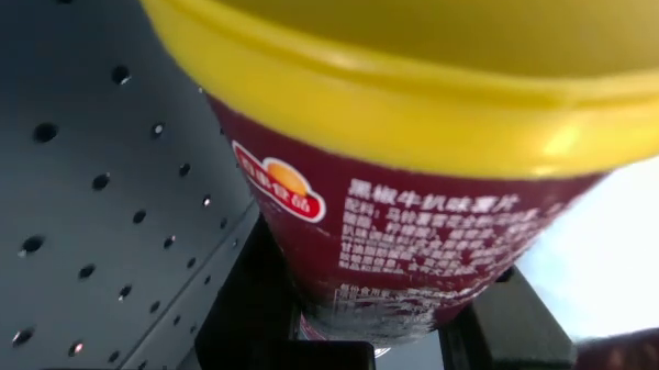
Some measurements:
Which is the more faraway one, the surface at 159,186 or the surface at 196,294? the surface at 196,294
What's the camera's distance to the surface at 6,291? 4 inches
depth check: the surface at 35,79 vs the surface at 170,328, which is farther the surface at 170,328
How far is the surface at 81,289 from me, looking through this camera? 5 inches
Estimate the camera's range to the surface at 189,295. 7 inches
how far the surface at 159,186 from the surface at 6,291 2 inches
